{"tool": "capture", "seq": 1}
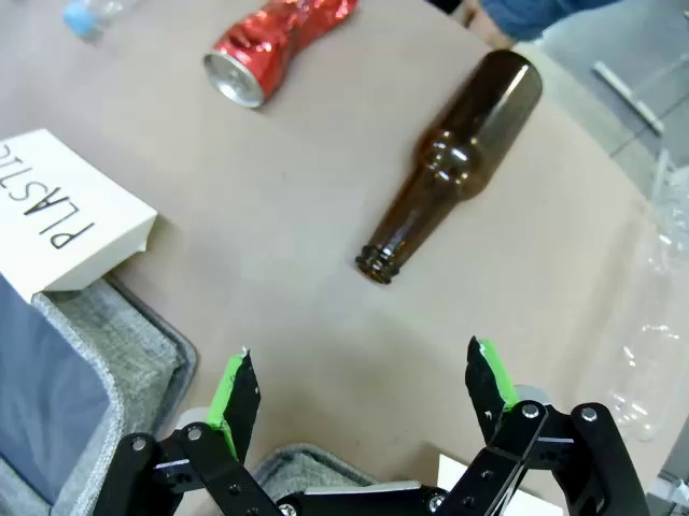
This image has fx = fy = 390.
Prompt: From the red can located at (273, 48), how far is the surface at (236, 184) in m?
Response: 0.094 m

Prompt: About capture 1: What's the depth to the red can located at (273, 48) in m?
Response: 0.222 m

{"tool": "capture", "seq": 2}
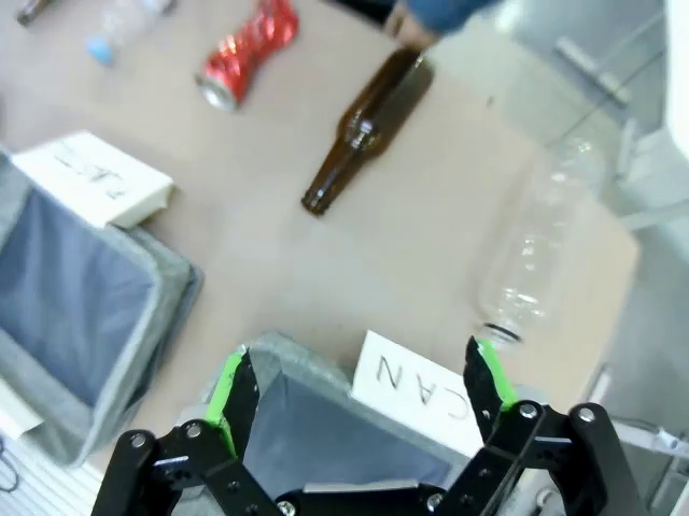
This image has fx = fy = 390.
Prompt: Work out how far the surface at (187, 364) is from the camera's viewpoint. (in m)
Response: 0.356 m

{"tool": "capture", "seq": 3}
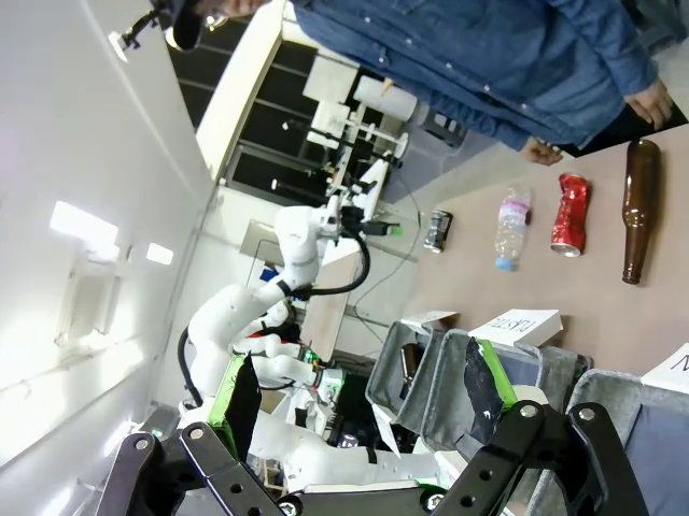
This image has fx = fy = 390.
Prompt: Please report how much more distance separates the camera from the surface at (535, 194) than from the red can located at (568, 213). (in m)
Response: 0.166 m

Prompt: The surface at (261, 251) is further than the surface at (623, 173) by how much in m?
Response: 4.937 m

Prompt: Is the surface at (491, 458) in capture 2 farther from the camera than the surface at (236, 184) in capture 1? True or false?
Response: false

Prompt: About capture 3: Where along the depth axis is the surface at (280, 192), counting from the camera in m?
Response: 5.183 m

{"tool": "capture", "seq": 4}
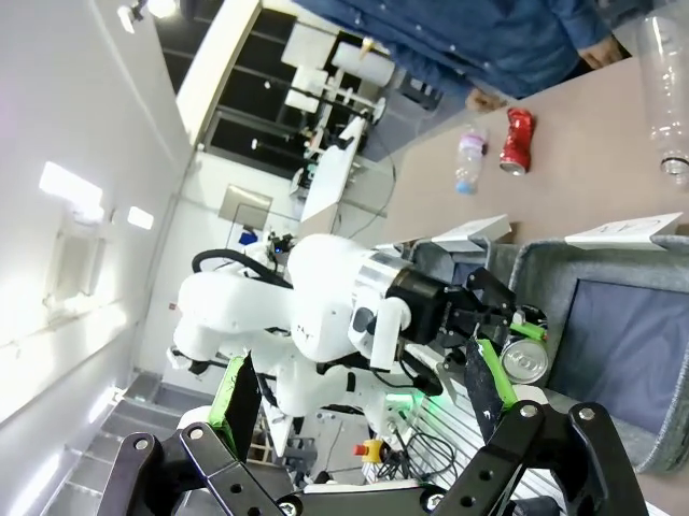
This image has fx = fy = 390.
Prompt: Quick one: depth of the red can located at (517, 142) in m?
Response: 0.666 m

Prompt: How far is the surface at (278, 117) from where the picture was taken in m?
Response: 4.988 m

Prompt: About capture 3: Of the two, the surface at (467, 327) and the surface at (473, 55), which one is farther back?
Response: the surface at (467, 327)

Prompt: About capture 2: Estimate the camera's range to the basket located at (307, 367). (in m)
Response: 0.278 m

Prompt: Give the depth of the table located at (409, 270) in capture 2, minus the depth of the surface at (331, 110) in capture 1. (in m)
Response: 0.123 m

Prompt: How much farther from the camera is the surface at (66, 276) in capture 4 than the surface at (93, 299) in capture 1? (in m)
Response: 2.297 m

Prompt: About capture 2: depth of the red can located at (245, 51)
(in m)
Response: 0.339 m

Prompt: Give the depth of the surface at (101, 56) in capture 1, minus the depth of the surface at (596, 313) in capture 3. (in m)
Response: -0.231 m

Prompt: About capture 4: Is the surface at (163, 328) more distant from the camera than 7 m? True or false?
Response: false

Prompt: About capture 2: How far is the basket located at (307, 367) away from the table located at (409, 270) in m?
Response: 0.160 m

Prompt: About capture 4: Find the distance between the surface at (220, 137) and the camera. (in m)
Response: 4.997 m

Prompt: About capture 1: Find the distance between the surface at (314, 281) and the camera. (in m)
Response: 0.254 m

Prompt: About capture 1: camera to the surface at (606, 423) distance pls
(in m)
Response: 0.083 m

